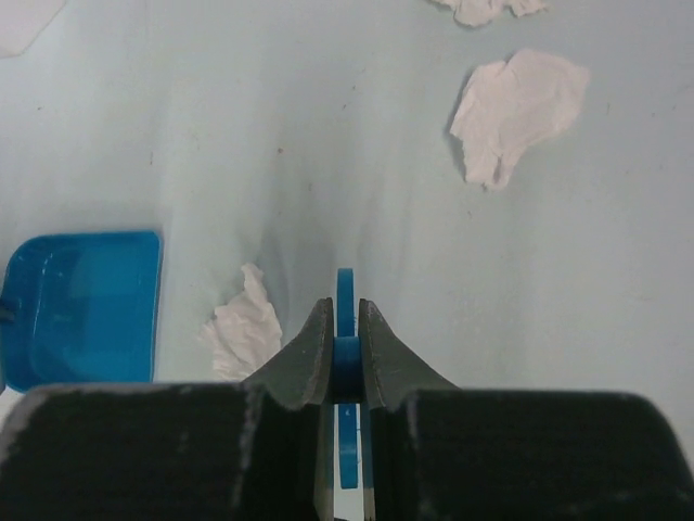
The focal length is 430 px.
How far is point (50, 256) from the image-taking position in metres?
0.329

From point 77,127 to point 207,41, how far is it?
5.03 inches

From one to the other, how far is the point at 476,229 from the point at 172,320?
22.5 centimetres

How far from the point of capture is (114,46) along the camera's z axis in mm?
346

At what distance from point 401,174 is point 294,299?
115mm

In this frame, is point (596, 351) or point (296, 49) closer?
point (596, 351)

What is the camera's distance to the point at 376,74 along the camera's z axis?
1.007ft

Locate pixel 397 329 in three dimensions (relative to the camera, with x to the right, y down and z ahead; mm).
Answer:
(30, 44, 284)

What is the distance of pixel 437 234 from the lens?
0.287m

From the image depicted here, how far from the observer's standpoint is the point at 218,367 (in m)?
0.300

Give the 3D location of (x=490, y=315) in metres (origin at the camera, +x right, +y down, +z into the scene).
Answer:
(0.090, 0.034, 0.276)

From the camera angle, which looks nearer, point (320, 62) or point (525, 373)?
point (525, 373)

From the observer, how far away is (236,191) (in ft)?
1.028

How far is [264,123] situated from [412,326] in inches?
7.25

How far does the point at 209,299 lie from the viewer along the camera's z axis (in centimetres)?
30.7

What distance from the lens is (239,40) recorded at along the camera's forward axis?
12.93 inches

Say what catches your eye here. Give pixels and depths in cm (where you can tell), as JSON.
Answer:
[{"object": "dustpan", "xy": [81, 304], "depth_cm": 32.0}, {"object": "blue brush", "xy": [345, 293]}]

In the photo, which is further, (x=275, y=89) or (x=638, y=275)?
(x=275, y=89)
